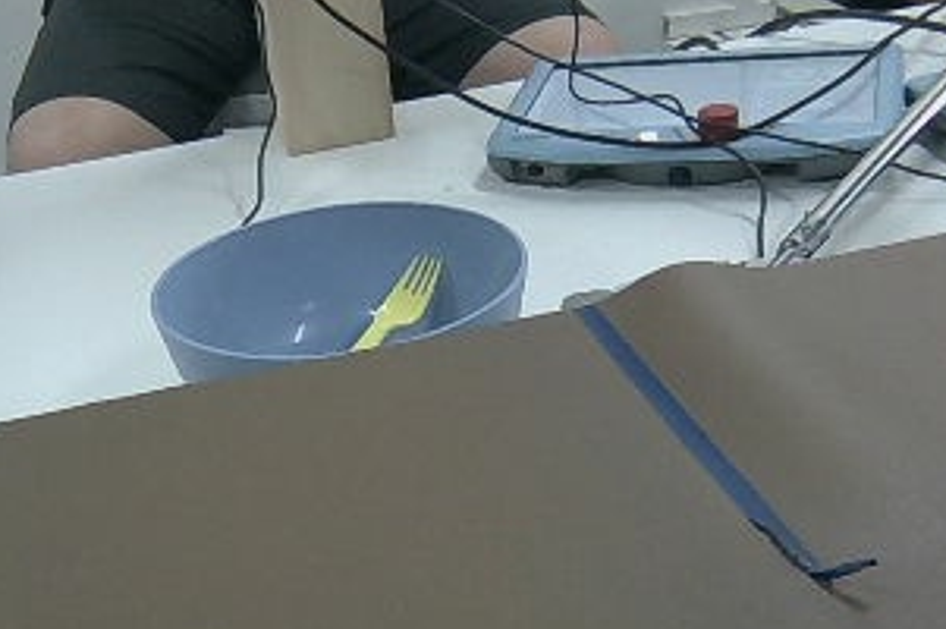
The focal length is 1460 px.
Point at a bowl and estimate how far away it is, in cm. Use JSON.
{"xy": [281, 290], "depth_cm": 82.7}
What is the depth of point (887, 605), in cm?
46.7
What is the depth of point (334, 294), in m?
0.83
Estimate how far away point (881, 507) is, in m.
0.51
